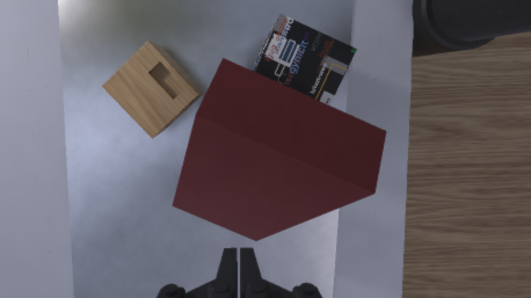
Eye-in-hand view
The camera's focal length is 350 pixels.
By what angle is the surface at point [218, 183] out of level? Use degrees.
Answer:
56 degrees.
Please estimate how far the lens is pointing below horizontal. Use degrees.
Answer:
78 degrees.
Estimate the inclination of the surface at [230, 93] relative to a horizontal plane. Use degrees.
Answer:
34 degrees.
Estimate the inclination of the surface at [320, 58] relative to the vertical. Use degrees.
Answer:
90 degrees.
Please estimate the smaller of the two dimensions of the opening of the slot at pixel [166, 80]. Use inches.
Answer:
0.6in.
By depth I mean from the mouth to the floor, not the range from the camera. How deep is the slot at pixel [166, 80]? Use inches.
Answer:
0.4in.
